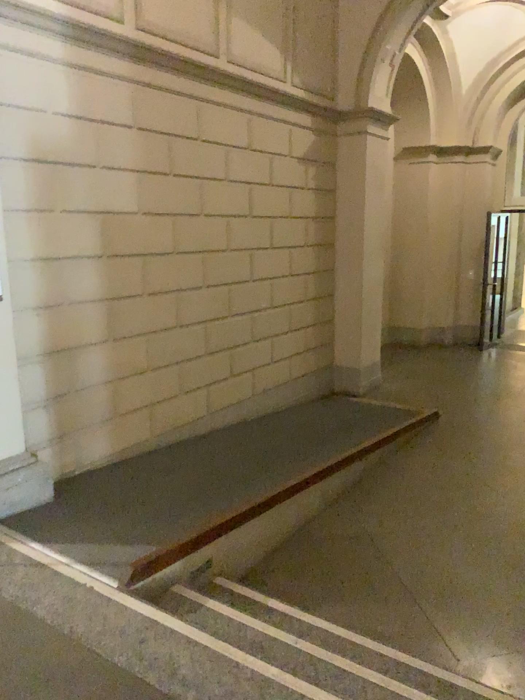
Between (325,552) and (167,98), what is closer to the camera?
(325,552)

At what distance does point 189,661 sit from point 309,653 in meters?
0.50

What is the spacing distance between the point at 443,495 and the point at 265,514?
60.0 inches

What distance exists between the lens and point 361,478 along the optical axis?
4484 mm

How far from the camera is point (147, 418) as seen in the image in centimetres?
435

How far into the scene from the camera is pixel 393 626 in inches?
111

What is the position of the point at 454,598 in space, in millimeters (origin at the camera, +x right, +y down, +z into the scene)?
(996, 1314, 3057)

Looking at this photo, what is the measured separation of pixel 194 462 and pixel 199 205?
1.98 m

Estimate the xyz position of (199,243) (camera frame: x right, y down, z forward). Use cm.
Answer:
(-51, -83, 462)

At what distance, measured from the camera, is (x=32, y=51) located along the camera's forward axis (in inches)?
129

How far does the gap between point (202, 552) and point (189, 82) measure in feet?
10.9

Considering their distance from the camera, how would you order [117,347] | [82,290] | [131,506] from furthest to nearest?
[117,347] → [82,290] → [131,506]

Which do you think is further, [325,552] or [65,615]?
[325,552]

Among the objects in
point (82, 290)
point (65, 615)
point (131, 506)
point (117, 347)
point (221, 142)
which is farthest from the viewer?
point (221, 142)

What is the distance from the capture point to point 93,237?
375 centimetres

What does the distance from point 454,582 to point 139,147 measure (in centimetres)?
337

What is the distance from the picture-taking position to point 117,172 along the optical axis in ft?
12.7

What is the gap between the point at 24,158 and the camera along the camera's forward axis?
3.28m

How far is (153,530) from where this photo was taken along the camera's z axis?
304 cm

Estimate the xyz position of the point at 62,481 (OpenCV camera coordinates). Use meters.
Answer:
(-1.28, 0.85, 3.72)

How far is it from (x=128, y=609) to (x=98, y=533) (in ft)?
2.36

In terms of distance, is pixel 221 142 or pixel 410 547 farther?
pixel 221 142

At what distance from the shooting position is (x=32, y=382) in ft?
11.2
